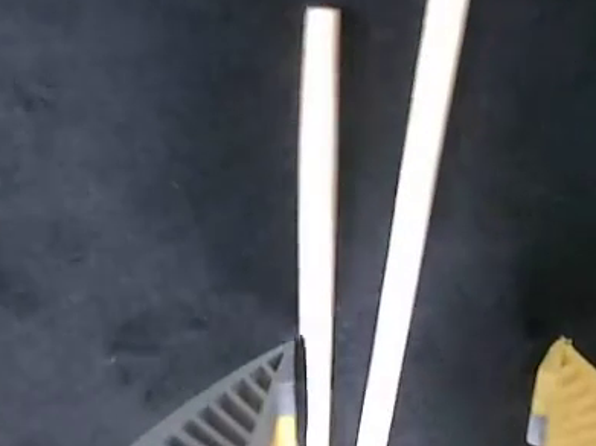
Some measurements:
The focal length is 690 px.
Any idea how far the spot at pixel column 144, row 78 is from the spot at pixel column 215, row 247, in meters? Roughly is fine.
0.03 meters.
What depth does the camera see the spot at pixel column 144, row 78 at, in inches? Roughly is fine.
5 inches.
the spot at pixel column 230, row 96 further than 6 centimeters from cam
Yes.
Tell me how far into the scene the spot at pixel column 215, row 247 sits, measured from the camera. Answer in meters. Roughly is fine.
0.13 meters.
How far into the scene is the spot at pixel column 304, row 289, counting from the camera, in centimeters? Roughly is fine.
13 centimeters.
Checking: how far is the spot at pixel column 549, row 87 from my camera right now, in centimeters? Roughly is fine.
11 centimeters.
